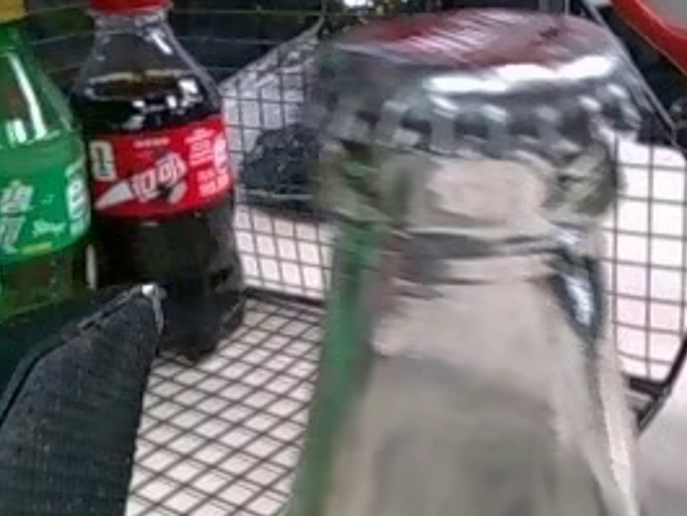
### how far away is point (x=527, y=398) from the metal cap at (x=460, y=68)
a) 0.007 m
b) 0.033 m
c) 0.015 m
b

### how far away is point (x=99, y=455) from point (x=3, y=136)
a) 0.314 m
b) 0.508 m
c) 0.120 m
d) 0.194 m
a

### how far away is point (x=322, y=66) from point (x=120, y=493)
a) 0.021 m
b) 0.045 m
b

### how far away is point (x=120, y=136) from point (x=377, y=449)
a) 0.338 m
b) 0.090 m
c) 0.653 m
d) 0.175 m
a

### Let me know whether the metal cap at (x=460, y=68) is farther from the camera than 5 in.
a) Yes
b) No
b

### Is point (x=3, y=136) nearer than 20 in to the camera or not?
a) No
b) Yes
b

